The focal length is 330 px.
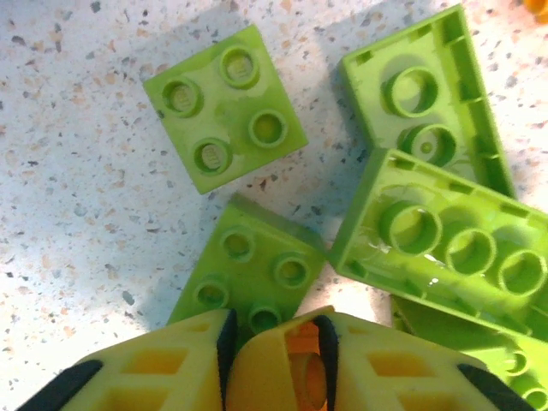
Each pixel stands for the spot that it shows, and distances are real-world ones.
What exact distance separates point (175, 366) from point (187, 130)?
5.5 cm

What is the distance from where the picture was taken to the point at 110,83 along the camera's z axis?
0.327 ft

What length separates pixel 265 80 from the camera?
8.1 centimetres

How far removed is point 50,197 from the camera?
4.24 inches

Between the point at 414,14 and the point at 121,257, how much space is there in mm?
118

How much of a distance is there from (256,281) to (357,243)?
30 millimetres

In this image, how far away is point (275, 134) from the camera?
83 mm

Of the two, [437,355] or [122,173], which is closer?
[437,355]

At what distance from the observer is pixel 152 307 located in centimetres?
11.6

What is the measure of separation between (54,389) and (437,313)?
0.094 metres

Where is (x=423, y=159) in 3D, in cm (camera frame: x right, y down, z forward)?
(4.2, -1.3, 9.4)

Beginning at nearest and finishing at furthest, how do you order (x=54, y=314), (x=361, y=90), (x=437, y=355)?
1. (x=437, y=355)
2. (x=361, y=90)
3. (x=54, y=314)

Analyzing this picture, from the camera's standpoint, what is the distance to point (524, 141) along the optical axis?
0.333 ft

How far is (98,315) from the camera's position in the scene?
0.383 ft

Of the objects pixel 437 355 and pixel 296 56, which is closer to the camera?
pixel 437 355

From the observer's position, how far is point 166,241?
11.0 cm

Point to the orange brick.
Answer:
[300,355]

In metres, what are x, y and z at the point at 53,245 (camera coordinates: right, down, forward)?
(-0.074, 0.014, 0.111)
